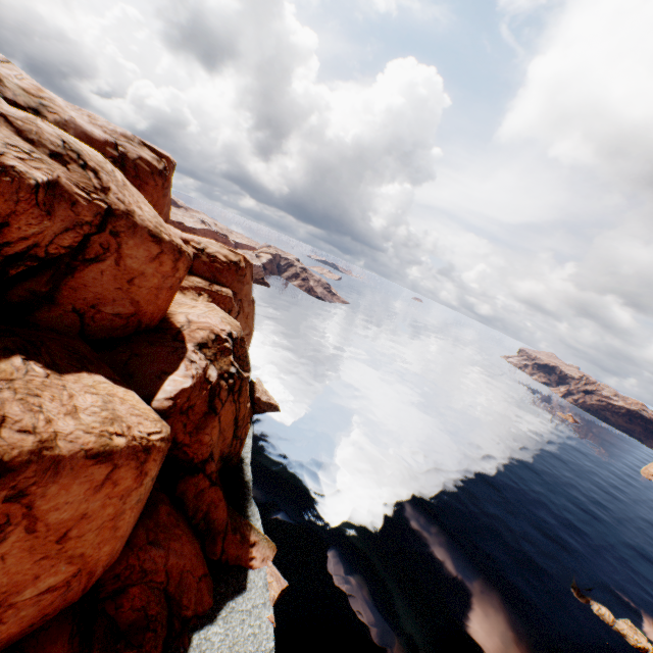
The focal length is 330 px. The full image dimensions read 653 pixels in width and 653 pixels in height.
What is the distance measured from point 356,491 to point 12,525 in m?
35.4

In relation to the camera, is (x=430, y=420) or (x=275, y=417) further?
(x=430, y=420)

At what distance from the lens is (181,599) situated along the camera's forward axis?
20.8 metres

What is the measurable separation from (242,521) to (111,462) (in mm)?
16949

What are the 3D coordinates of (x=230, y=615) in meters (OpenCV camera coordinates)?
(-6.76, 20.29, 22.91)

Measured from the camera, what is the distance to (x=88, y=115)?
89.0 ft

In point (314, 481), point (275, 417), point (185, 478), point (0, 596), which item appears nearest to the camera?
point (0, 596)

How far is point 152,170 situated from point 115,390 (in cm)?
2131

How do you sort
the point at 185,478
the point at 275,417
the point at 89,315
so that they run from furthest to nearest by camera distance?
the point at 275,417, the point at 185,478, the point at 89,315

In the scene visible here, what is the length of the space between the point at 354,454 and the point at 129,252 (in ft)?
130

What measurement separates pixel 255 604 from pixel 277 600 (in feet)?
6.87

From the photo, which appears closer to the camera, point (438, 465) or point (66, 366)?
point (66, 366)

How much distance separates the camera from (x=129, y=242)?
2306 centimetres

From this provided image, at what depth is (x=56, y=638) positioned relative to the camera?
15844 millimetres

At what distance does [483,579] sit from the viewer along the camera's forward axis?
3678cm

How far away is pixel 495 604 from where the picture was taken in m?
34.3

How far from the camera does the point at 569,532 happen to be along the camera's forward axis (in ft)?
174

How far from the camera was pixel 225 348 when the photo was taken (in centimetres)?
2970

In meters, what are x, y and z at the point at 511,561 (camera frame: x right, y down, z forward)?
(23.40, 29.71, 41.25)

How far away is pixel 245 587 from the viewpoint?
25328mm

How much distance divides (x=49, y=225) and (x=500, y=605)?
168ft

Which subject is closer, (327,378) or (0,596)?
(0,596)

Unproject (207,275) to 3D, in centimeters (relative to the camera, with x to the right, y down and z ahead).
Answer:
(-1629, -692, 4475)
